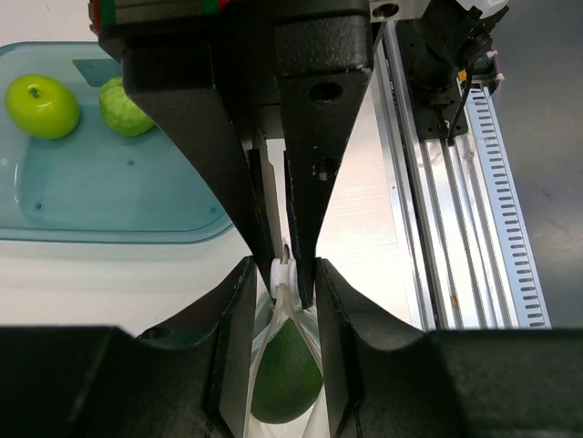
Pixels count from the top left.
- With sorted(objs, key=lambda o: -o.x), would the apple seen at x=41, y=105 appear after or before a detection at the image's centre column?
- After
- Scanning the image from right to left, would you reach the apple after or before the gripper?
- After
